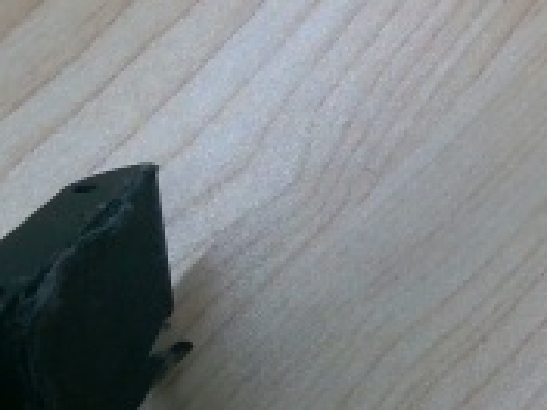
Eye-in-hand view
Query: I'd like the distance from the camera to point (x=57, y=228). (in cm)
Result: approx. 7.5cm
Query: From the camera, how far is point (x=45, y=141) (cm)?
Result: approx. 12.0cm
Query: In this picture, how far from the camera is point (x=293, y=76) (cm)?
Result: approx. 12.0cm
